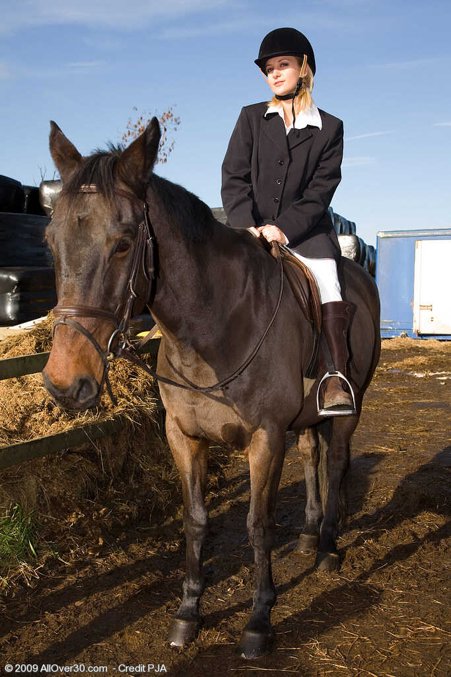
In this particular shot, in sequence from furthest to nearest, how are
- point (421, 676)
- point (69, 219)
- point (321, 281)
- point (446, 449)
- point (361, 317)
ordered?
point (446, 449)
point (361, 317)
point (321, 281)
point (421, 676)
point (69, 219)

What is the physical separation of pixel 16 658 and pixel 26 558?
1022 mm

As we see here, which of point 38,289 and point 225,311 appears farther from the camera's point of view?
point 38,289

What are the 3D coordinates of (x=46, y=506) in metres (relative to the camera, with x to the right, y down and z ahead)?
(-1.37, 1.28, 4.47)

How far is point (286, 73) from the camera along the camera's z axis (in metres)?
3.57

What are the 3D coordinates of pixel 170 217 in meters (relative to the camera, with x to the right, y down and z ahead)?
(-0.25, -0.55, 2.65)

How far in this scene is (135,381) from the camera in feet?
17.9

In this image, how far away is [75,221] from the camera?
227 centimetres

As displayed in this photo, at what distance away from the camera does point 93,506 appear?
15.6 feet

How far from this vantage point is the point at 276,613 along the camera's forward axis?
3469 millimetres

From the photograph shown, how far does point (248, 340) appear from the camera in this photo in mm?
3041

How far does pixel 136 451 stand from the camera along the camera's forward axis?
547cm

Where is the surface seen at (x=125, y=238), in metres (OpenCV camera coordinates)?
(-0.40, -0.41, 2.38)

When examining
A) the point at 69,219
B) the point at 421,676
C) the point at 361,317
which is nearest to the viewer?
the point at 69,219

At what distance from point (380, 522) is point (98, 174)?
3.75 meters

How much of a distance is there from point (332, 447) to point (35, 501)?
7.39ft

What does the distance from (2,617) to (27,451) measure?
1.04 meters

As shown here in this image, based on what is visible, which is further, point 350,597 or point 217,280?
point 350,597

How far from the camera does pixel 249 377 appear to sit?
3.02m

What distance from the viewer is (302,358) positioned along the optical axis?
130 inches

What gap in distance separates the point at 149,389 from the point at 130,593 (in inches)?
85.7

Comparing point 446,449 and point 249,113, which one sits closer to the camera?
point 249,113

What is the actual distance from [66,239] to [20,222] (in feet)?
19.5
